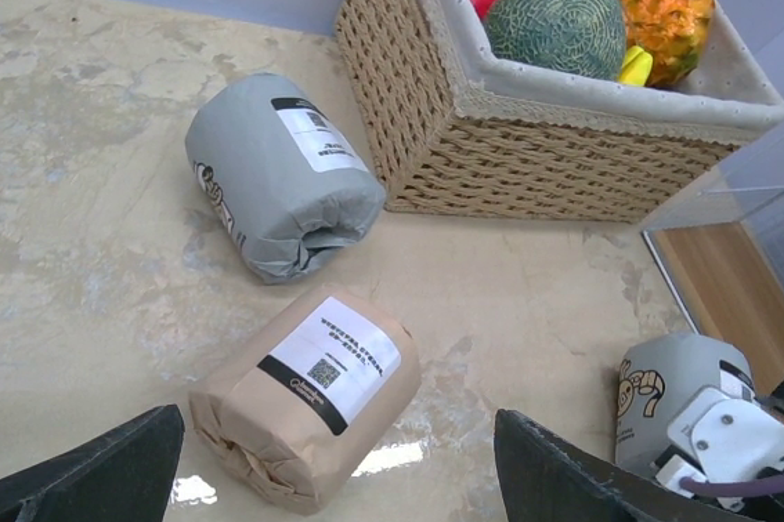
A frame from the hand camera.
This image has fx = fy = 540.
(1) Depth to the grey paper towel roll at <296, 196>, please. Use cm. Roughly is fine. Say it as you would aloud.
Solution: Thirty-six centimetres.
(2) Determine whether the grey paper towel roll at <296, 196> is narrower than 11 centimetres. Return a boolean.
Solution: False
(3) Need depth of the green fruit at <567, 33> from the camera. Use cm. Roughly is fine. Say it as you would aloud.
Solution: Forty centimetres.
